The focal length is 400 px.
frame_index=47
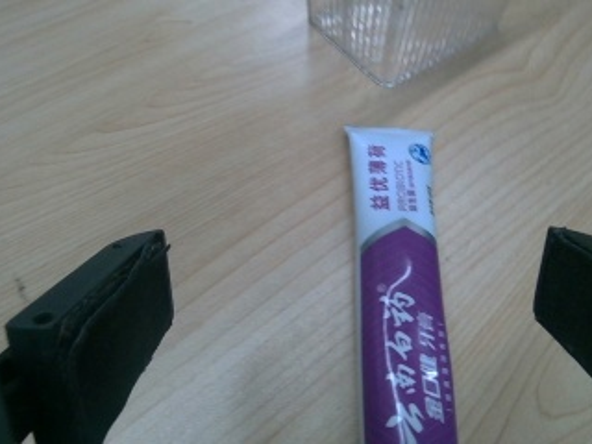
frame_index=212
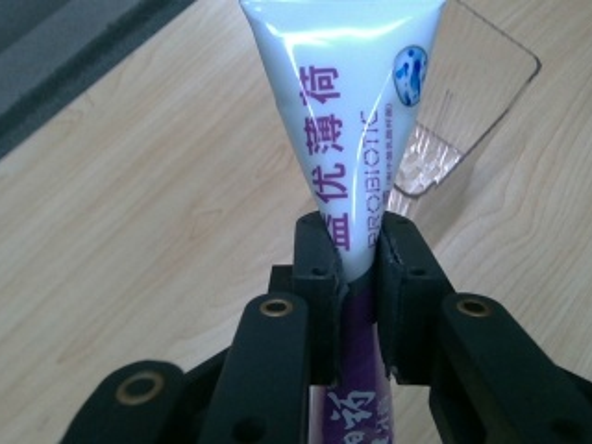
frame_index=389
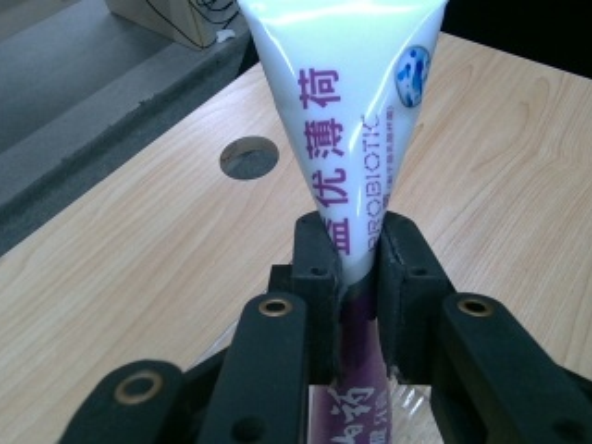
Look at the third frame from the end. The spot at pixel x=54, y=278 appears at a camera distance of 183 mm.
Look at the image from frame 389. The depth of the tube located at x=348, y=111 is 77 mm.
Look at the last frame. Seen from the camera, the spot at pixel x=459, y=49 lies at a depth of 389 mm.
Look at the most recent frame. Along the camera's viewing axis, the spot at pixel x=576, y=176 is 289 mm out.
